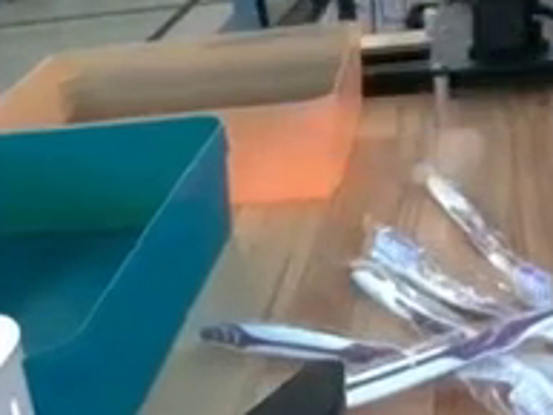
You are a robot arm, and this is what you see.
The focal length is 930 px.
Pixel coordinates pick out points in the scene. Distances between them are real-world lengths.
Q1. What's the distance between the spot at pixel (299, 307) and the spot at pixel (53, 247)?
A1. Just about 195 millimeters.

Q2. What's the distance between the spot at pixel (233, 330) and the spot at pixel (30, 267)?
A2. Just about 180 millimeters.

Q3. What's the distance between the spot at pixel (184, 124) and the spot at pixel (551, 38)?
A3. Just about 337 millimeters.

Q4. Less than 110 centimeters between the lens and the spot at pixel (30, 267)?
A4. yes

